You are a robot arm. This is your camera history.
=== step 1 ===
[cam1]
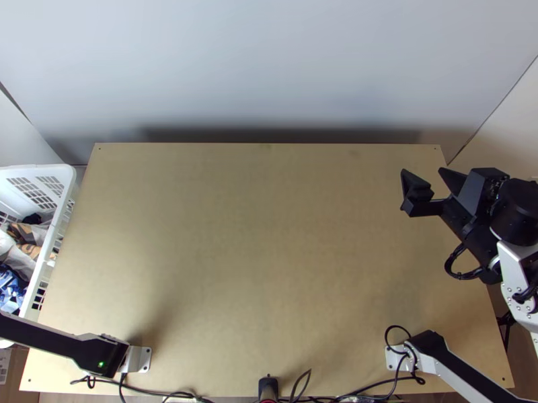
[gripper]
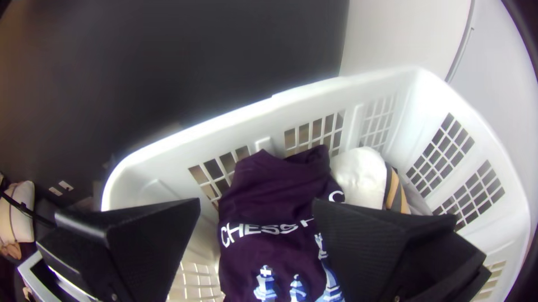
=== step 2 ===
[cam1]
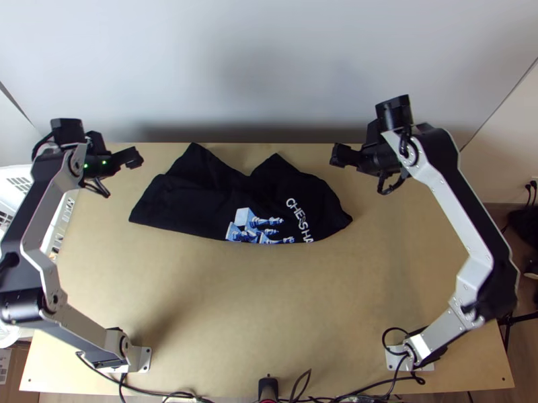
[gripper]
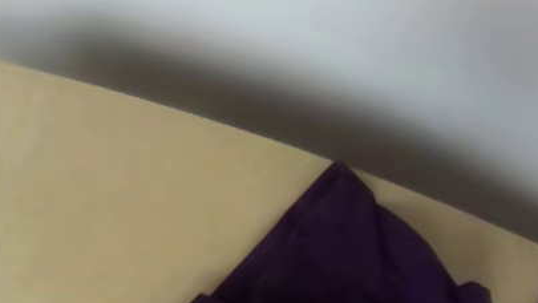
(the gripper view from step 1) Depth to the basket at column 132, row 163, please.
18.7 centimeters.
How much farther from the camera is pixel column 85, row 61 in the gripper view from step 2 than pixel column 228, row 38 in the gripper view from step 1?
22.3 centimeters.
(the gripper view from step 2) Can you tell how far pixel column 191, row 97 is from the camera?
62.2 centimeters.
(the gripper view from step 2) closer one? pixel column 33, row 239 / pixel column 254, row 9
Pixel column 33, row 239.
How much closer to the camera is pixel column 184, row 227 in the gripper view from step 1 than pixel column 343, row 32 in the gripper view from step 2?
42.0 centimeters.
